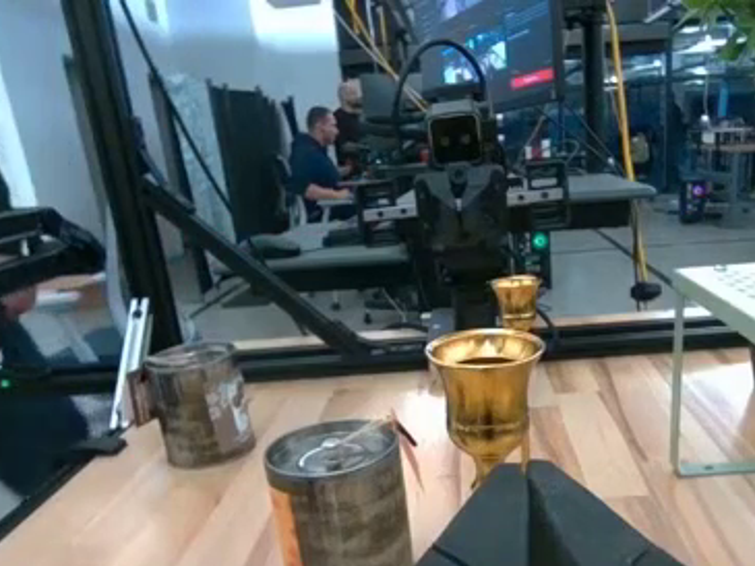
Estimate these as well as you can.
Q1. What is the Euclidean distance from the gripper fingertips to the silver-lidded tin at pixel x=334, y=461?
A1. 10.0 inches.

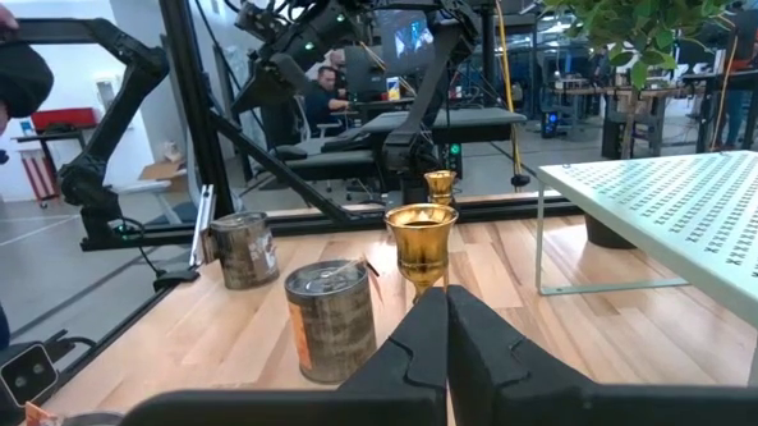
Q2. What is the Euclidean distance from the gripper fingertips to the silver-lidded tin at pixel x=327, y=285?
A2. 10.0 inches.

